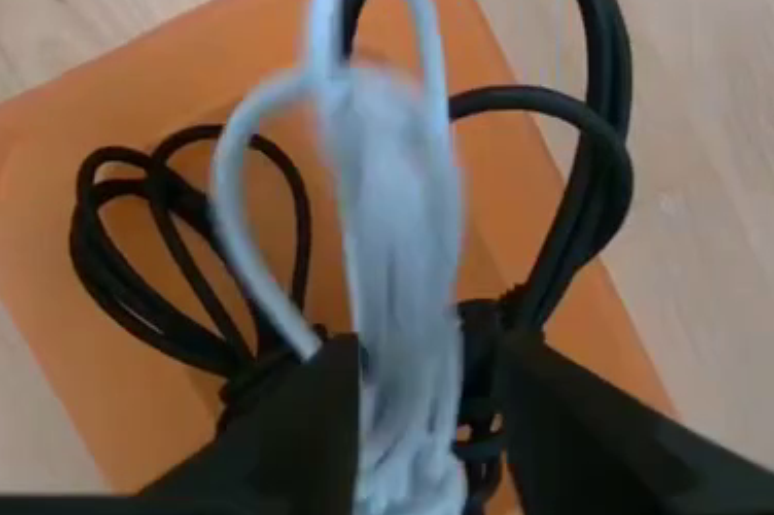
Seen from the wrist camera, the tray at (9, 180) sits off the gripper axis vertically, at 0.3 centimeters up.
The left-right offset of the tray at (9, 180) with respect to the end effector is 11.7 centimeters left.
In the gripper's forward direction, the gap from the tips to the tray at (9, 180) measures 9.8 centimeters.
